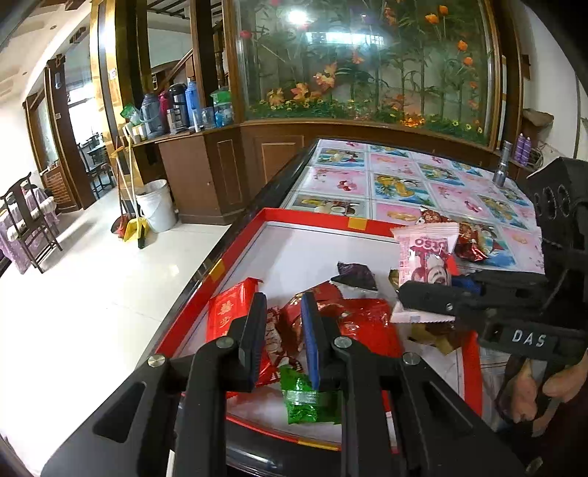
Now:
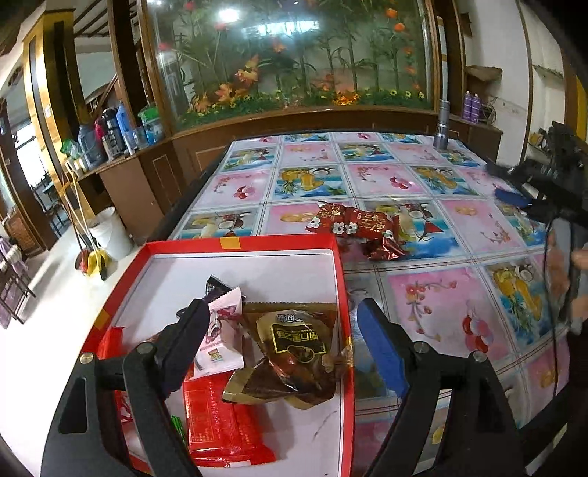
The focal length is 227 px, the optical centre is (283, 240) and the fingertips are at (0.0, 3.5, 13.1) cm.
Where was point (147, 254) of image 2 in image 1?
[263, 218]
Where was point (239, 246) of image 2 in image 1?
[364, 227]
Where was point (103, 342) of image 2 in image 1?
[237, 290]
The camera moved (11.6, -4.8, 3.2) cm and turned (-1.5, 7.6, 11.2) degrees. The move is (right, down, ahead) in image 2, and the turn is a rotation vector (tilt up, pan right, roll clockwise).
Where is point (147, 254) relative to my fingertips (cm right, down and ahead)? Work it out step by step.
In image 1: (263, 218)
Lens distortion: too large to triangulate
Depth: about 28.3 cm
Right of the camera: about -19.3 cm
Down from the camera: about 1.9 cm
From the fingertips = (right, down, depth) - fingertips = (-19.3, 1.9, 28.3) - (0.0, 3.5, 13.1) = (-19.3, -1.6, 15.2) cm
Would the fingertips close on that exact spot? no
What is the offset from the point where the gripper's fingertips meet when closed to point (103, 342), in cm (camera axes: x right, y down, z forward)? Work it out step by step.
In image 1: (237, 290)
Lens distortion: too large to triangulate
Depth: about 15.0 cm
Right of the camera: about -17.2 cm
Down from the camera: about 9.8 cm
From the fingertips = (right, down, depth) - fingertips = (-17.2, 9.8, 15.0) - (0.0, 3.5, 13.1) = (-17.2, 6.3, 1.9) cm
Would the fingertips close on that exact spot? no
